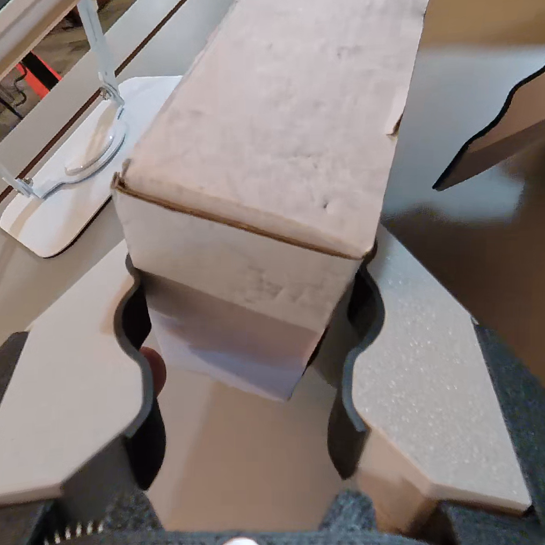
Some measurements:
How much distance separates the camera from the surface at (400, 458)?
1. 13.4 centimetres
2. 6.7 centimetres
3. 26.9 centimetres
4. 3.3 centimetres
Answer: 2
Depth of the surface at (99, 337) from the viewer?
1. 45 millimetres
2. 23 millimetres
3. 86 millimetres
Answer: 3
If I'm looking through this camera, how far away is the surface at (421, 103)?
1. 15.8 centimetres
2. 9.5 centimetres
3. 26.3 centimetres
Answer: 3
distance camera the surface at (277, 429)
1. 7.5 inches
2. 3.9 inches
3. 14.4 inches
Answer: 1
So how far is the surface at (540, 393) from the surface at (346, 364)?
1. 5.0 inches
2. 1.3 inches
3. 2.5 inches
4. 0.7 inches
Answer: 2
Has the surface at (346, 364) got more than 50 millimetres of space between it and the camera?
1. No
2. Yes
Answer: 2
